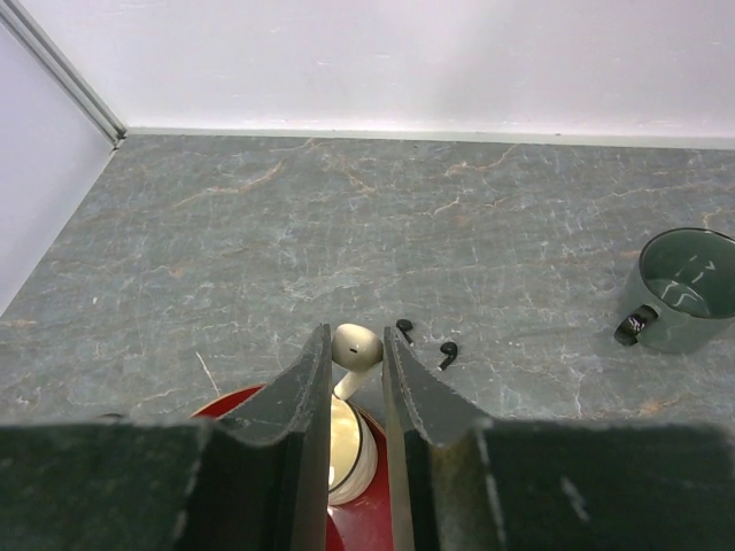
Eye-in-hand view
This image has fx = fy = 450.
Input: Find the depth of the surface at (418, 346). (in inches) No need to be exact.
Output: I'd estimate 19 in.
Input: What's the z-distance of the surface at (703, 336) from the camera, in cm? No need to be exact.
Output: The surface at (703, 336) sits about 38 cm away.
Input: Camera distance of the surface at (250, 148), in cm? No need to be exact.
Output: 72 cm or so.
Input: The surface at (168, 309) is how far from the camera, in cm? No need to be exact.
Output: The depth is 59 cm.
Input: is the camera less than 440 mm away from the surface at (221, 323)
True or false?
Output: False
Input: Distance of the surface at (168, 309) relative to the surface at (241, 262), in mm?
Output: 113 mm or so.
